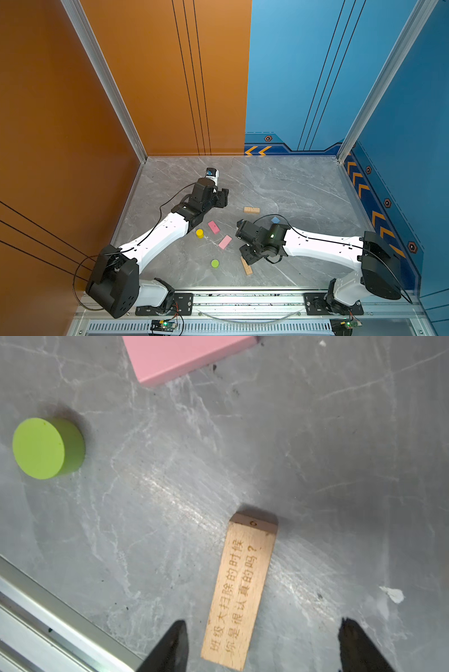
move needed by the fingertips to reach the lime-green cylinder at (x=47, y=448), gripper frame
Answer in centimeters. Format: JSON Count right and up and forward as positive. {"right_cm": -11.0, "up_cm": 3.0, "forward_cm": 7.8}
